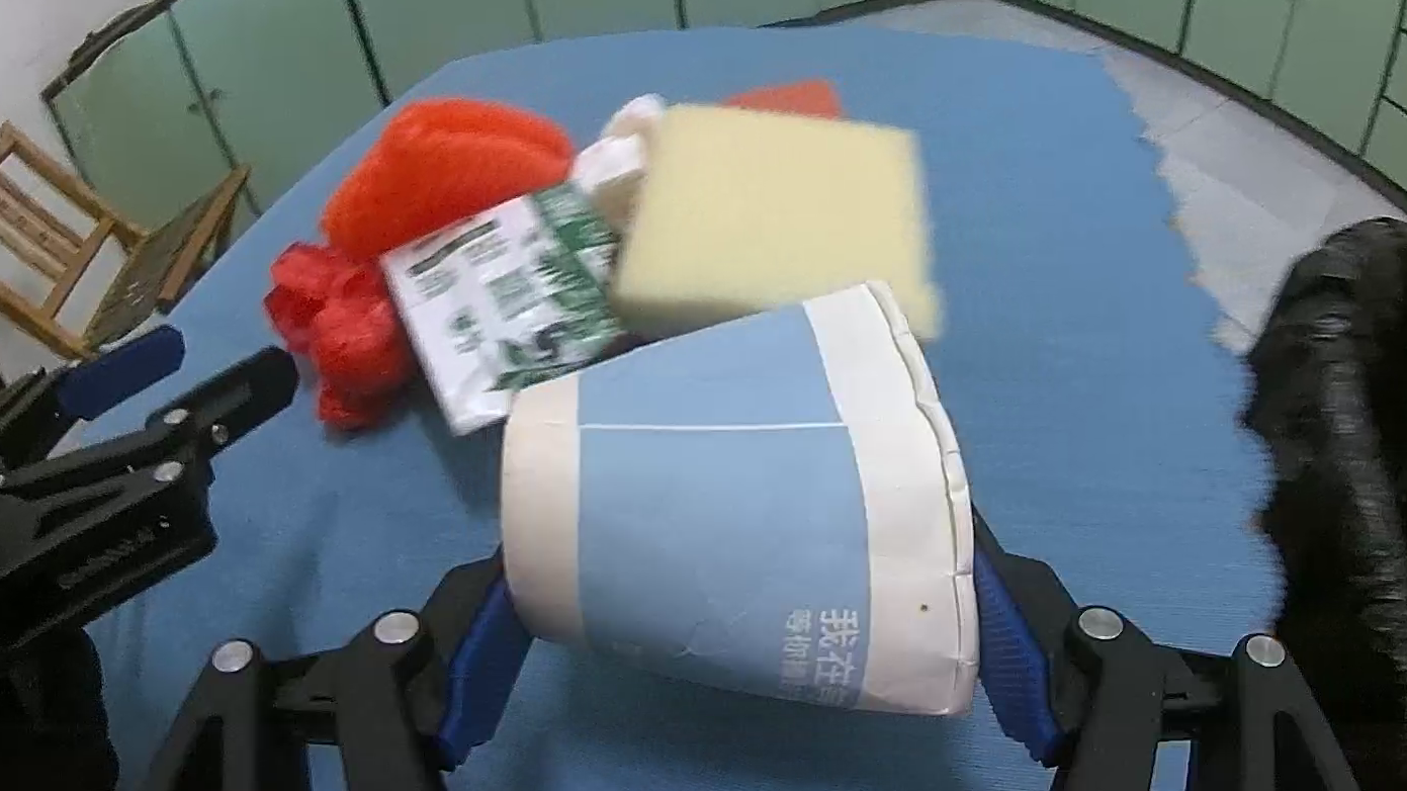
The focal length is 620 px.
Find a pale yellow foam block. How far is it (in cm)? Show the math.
Location: (760, 211)
Endpoints: (634, 220), (927, 222)
Span in the image = √((927 − 634)² + (222 − 220)²) = 293 px
Real span ≈ 8.6 cm
Depth = focal length × real span / span in the image = 620 × 8.6 / 293 = 18.2 cm
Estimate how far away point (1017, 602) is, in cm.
7.8
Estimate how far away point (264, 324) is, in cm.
24.9
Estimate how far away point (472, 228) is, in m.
0.181
